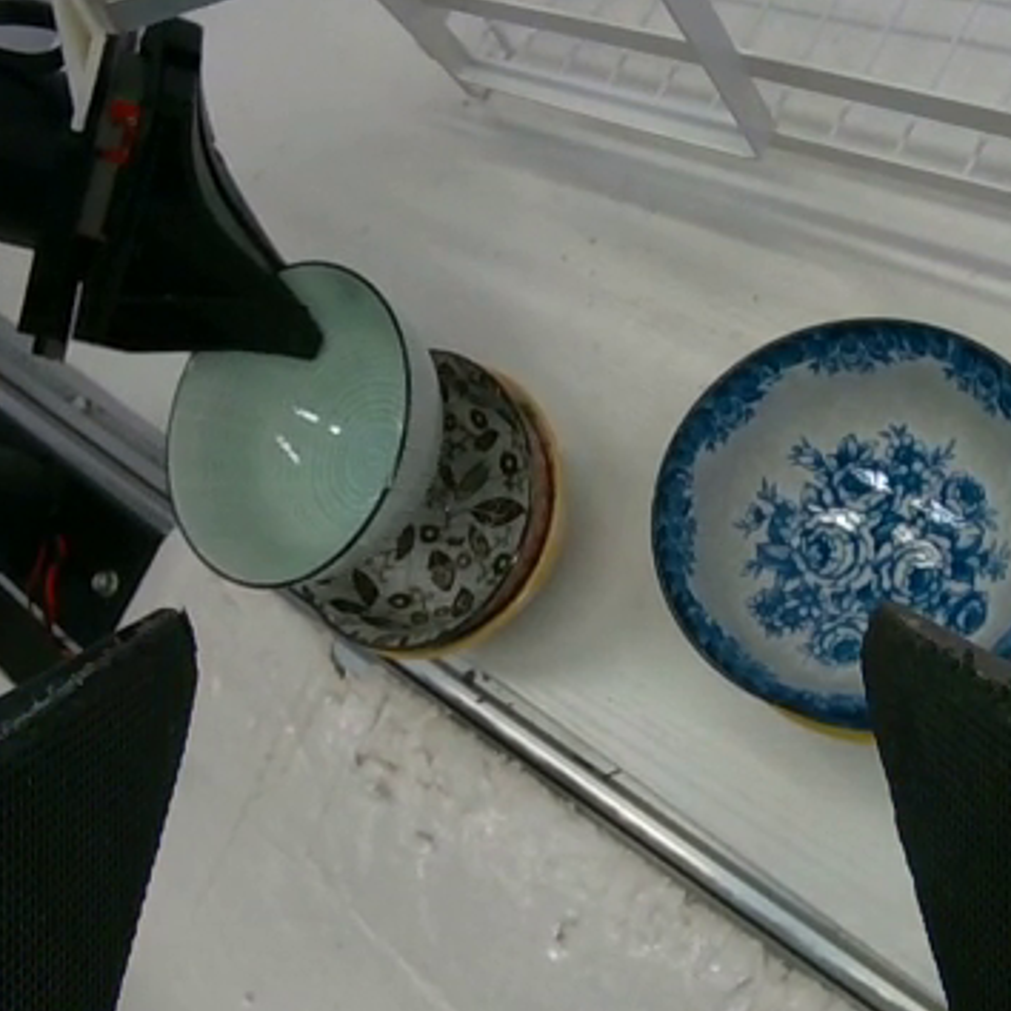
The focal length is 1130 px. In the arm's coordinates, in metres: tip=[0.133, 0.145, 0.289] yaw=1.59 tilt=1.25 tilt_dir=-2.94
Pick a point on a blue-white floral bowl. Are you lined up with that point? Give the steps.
Blue-white floral bowl: pixel (869, 506)
Spot straight below the gripper: (926, 740)
Gap right in the image ≈ 0.000 m
Gap up in the image ≈ 0.067 m
Image right, in the arm's axes = (cos(yaw), sin(yaw)) = (cos(1.59), sin(1.59)) = (-0.019, 1.000)
Image up, in the arm's axes = (-sin(yaw), cos(yaw)) = (-1.000, -0.019)
Move = gap right × image right + gap up × image up = 0.000 × (-0.019, 1.000) + 0.067 × (-1.000, -0.019) = (-0.067, -0.001) m
New position = tip + move = (0.133, 0.145) + (-0.067, -0.001) = (0.066, 0.144) m
Distance to move = √((-0.067)² + (-0.001)²) = 0.067 m
Lined up (within 0.02 m)? 0.067 ≥ 0.02, so no
